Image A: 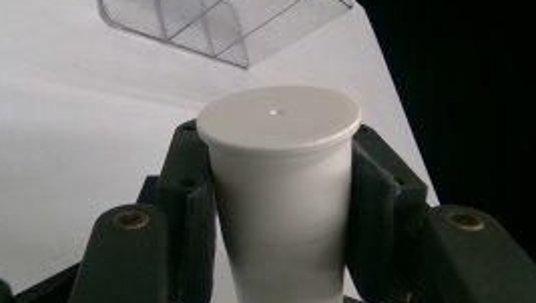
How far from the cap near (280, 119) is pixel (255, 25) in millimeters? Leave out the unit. 188
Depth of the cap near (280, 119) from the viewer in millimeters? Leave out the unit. 87
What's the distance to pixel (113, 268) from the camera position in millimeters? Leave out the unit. 60
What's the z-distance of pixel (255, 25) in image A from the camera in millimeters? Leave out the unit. 261
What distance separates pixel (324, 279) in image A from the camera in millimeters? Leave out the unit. 90
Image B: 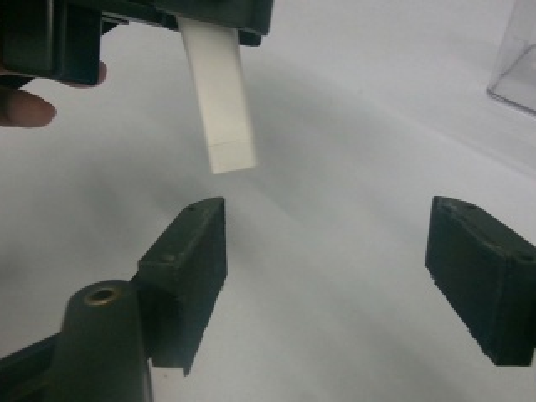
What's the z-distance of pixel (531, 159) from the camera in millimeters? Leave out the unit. 182
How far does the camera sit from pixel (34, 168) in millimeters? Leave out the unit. 276
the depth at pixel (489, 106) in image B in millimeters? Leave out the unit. 206
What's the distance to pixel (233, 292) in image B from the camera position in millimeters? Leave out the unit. 186
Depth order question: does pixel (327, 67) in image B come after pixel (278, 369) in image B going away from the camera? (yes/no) yes
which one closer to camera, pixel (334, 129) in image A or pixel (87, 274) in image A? pixel (87, 274) in image A
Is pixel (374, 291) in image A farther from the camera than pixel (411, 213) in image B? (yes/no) no
